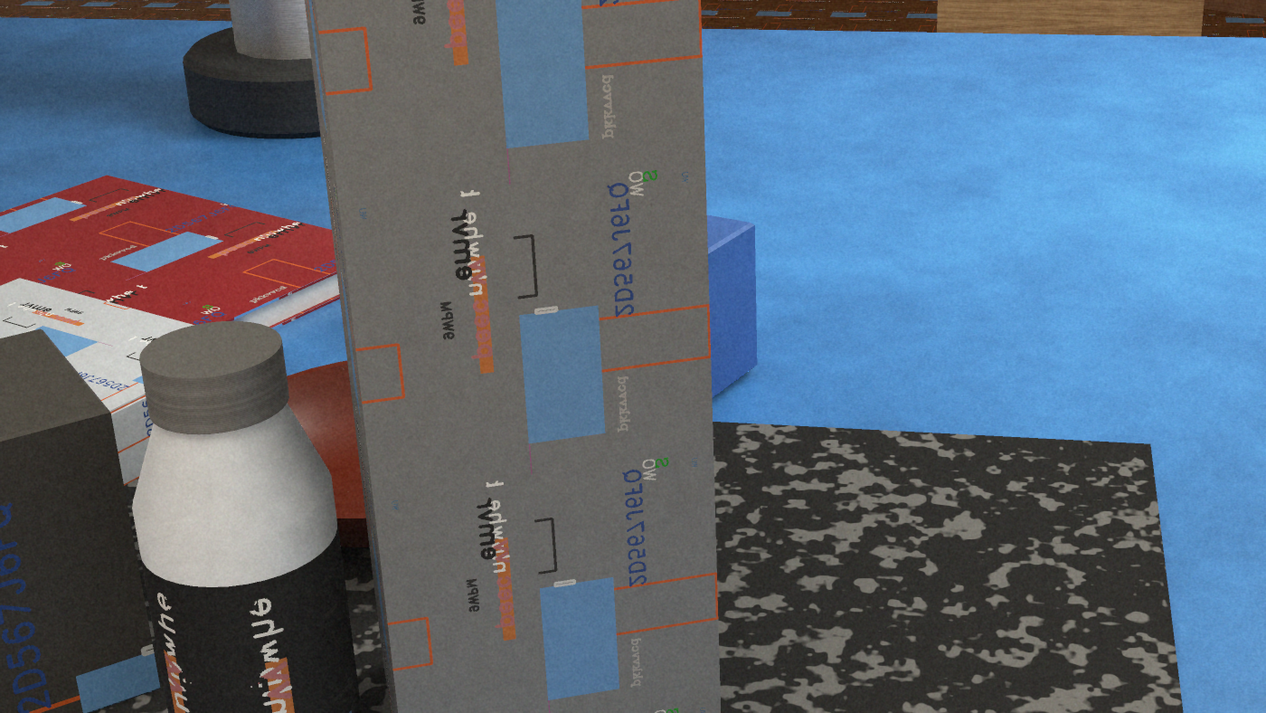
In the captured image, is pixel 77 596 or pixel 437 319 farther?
pixel 77 596

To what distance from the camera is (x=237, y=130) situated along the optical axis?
92.2cm

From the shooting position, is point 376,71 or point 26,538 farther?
point 26,538

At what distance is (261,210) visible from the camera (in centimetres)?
82.0

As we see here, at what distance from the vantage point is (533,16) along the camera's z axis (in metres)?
0.343

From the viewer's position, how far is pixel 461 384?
37.0cm

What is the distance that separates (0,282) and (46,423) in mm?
311

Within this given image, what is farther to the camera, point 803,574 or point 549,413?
point 803,574

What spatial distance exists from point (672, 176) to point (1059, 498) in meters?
0.230

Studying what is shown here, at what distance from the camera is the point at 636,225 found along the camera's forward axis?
1.197ft

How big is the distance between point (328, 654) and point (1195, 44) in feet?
2.480

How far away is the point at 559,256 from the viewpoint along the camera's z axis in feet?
1.194

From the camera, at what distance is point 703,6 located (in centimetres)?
428.8

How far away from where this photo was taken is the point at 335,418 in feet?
1.925

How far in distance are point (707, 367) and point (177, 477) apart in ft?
0.375

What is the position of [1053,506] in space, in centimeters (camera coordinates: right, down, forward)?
(12.5, 4.5, 53.7)

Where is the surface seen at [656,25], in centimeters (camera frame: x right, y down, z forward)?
(0.4, -6.4, 34.9)
